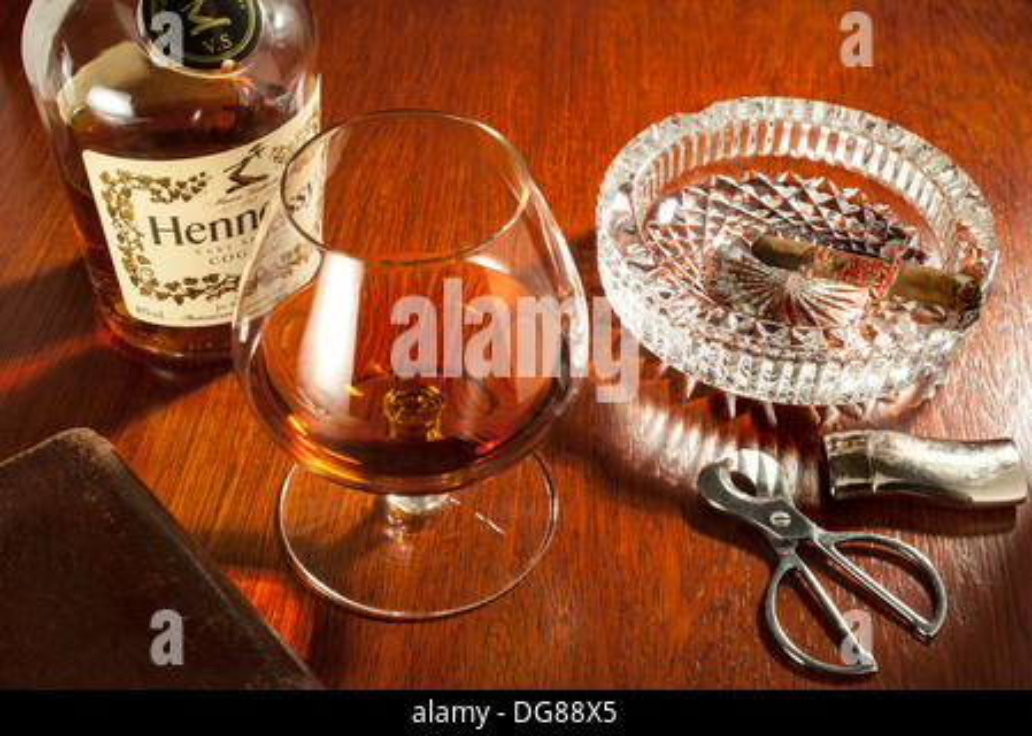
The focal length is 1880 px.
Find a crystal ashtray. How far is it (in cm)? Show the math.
Position in the image: (791, 198)
Opposite edges: (598, 221), (989, 277)
Span in the image = √((989 − 598)² + (277 − 221)²) = 395 px
Real span ≈ 13.6 cm
Depth = focal length × real span ÷ span in the image = 1880 × 13.6 ÷ 395 = 64.7 cm
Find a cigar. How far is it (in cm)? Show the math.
Position in the image: (872, 272)
Opposite edges: (752, 247), (980, 297)
Span in the image = √((980 − 752)² + (297 − 247)²) = 233 px
Real span ≈ 7.7 cm
Depth = focal length × real span ÷ span in the image = 1880 × 7.7 ÷ 233 = 62.1 cm
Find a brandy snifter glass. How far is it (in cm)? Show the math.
Position in the image: (410, 359)
Opposite edges: (405, 111), (419, 617)
Span in the image = √((419 − 405)² + (617 − 111)²) = 506 px
Real span ≈ 14.5 cm
Depth = focal length × real span ÷ span in the image = 1880 × 14.5 ÷ 506 = 53.9 cm
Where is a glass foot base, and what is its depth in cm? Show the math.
Position in the image: (417, 541)
Opposite edges: (286, 548), (552, 532)
Span in the image = √((552 − 286)² + (548 − 532)²) = 266 px
Real span ≈ 8.0 cm
Depth = focal length × real span ÷ span in the image = 1880 × 8.0 ÷ 266 = 56.5 cm
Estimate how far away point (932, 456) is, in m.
0.57
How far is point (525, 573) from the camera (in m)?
0.55
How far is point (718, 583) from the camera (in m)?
0.55
